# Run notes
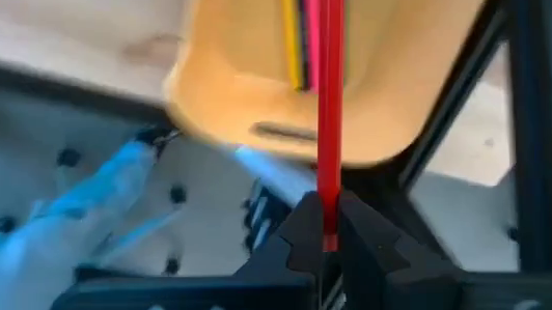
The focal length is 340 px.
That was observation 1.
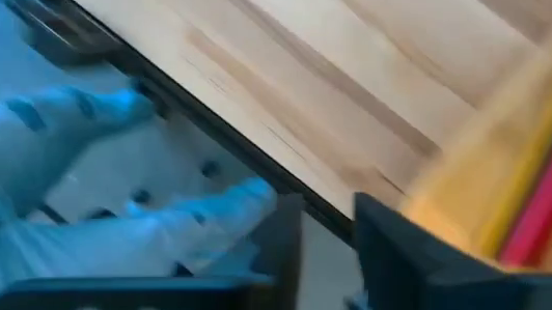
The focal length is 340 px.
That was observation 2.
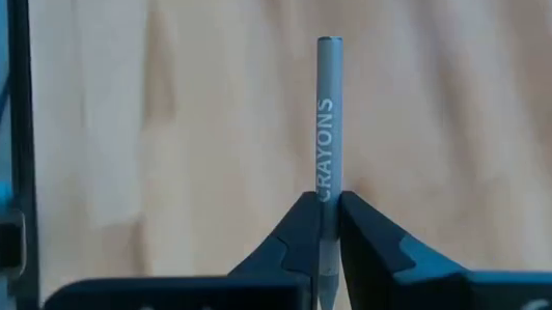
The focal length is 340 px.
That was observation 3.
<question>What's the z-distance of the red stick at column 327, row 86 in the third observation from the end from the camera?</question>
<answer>8.7 centimetres</answer>
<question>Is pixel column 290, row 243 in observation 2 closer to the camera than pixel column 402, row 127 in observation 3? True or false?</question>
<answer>true</answer>
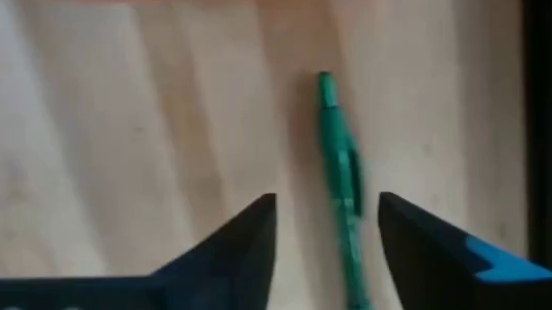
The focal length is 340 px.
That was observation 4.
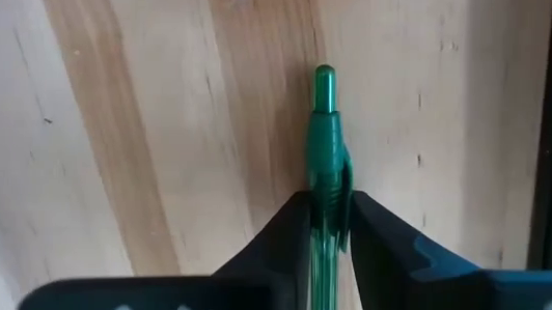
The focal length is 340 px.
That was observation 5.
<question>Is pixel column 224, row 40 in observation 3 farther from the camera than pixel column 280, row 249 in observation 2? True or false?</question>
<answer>true</answer>
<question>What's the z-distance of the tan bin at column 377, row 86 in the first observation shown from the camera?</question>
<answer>25.6 centimetres</answer>
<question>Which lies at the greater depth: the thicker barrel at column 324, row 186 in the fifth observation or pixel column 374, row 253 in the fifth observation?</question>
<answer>the thicker barrel at column 324, row 186 in the fifth observation</answer>
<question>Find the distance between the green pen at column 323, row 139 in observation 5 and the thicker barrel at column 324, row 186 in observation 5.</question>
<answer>1.4 centimetres</answer>
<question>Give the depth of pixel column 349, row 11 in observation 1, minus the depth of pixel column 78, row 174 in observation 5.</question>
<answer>12.5 centimetres</answer>
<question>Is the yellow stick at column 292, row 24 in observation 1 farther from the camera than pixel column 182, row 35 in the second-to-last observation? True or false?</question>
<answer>true</answer>
